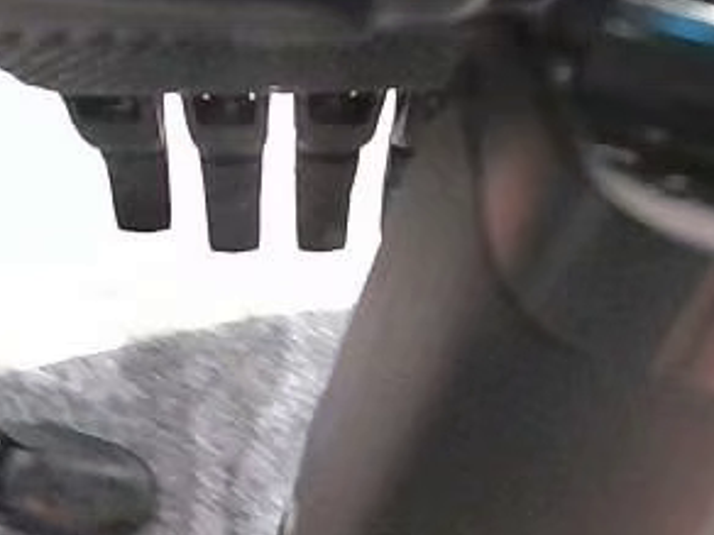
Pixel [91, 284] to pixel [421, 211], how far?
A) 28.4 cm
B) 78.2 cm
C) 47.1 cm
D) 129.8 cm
C) 47.1 cm
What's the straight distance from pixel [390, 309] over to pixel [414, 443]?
1.3 cm.
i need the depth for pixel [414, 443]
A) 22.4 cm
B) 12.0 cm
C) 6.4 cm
C) 6.4 cm
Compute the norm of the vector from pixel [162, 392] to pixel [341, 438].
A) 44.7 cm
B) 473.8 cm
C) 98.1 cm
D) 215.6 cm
A) 44.7 cm
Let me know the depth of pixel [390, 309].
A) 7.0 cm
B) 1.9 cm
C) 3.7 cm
A) 7.0 cm
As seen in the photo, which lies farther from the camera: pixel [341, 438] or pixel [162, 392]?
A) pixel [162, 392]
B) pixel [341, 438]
A) pixel [162, 392]
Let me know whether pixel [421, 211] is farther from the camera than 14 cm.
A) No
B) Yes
A) No
